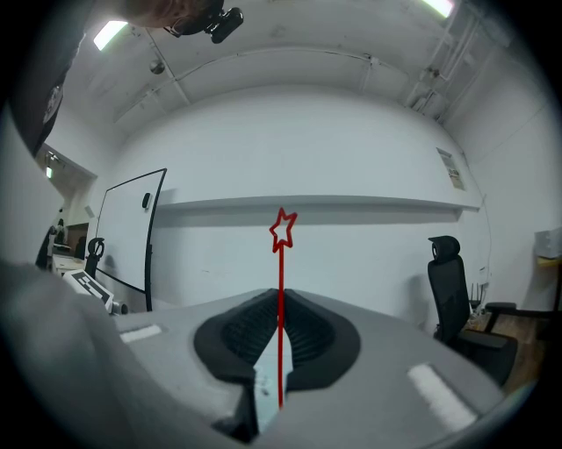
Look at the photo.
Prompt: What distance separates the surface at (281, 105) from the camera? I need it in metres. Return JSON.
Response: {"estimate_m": 1.06}

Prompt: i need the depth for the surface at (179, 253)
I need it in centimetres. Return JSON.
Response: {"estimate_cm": 93}

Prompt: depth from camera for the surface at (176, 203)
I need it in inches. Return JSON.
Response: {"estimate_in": 34}

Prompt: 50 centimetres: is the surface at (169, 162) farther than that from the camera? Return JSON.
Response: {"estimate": true}

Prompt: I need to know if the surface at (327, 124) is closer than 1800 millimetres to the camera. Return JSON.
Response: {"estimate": true}

